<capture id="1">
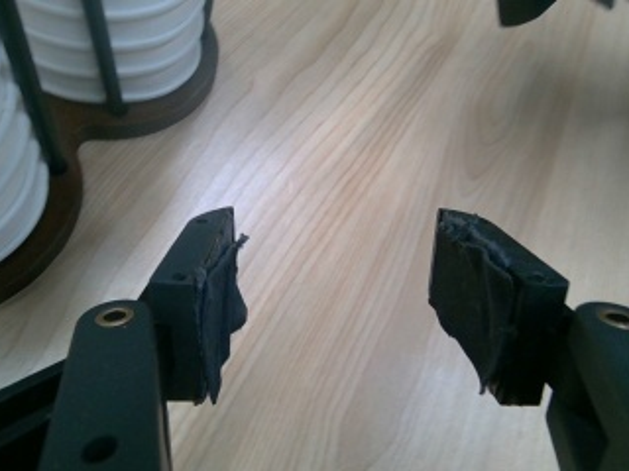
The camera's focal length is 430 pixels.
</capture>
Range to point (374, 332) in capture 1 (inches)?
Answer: 7.3
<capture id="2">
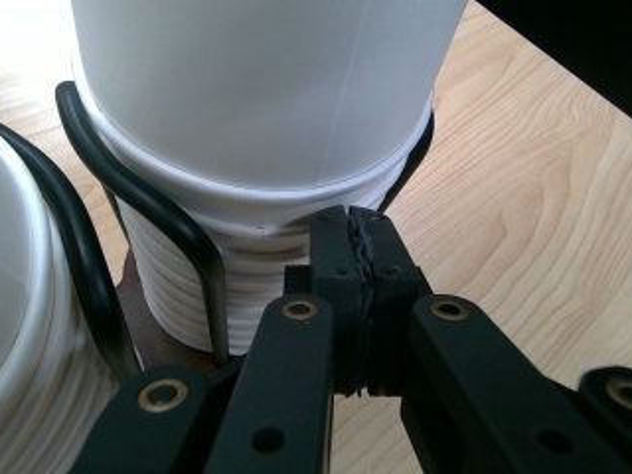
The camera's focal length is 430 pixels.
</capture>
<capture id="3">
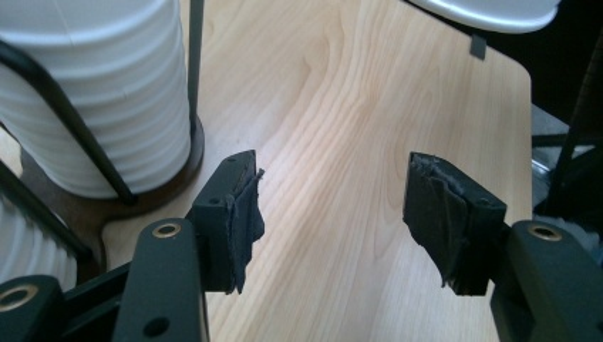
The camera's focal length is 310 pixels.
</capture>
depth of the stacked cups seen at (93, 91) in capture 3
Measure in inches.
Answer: 4.5
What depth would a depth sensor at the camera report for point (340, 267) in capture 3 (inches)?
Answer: 8.3
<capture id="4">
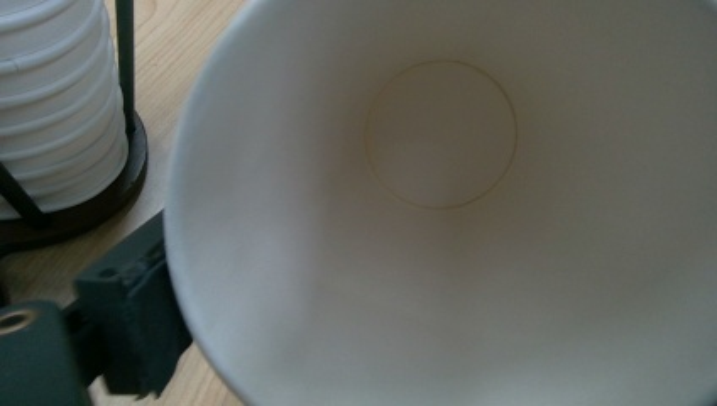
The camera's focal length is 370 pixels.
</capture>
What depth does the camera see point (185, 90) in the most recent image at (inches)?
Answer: 9.6
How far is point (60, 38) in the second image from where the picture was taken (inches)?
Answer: 11.2
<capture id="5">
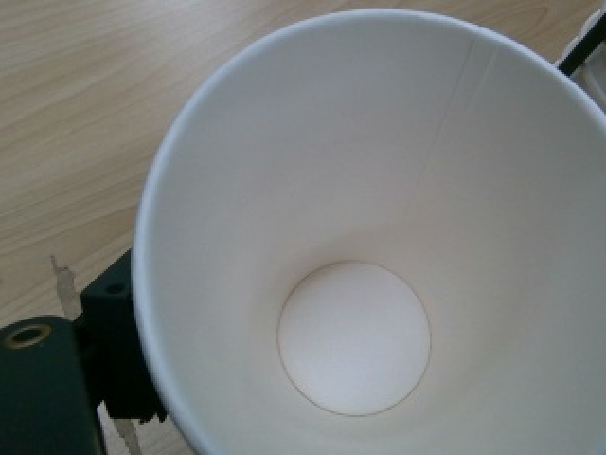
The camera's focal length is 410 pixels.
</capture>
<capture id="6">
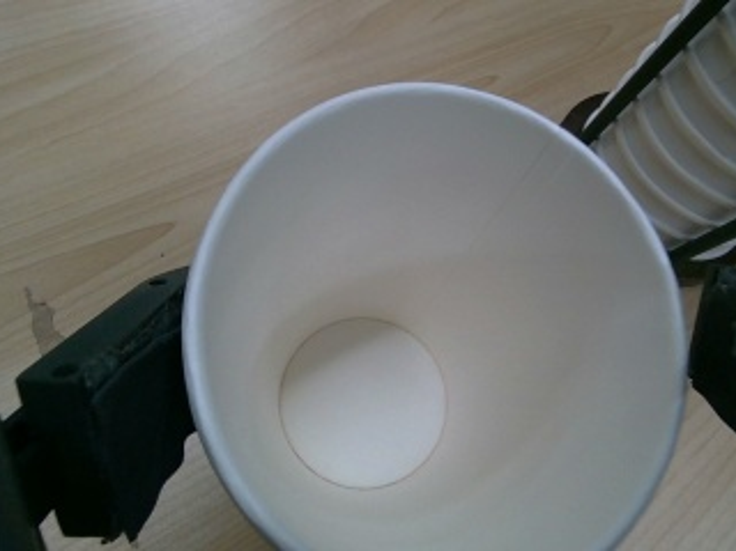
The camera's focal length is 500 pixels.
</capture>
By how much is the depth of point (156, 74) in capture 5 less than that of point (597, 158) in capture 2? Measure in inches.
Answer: 5.0
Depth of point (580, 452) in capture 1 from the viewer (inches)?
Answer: 2.6
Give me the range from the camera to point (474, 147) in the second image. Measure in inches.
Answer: 12.6
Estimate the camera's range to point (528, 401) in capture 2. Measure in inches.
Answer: 2.1
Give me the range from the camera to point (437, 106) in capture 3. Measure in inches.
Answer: 12.7
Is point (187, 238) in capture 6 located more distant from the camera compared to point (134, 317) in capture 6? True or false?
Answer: true
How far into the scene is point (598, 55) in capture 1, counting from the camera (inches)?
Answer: 13.4
